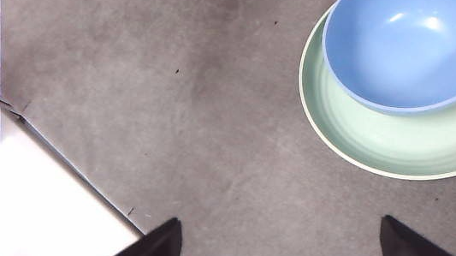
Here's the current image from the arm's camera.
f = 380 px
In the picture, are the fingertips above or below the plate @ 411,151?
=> below
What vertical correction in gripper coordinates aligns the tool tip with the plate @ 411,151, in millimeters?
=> down by 59
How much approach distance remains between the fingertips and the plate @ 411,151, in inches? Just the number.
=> 8
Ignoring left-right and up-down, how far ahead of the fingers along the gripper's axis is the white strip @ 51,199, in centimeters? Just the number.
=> 27
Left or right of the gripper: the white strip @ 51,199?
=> left
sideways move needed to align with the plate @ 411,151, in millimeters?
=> right by 111
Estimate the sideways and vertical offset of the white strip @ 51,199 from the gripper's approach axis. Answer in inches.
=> left by 10, down by 6
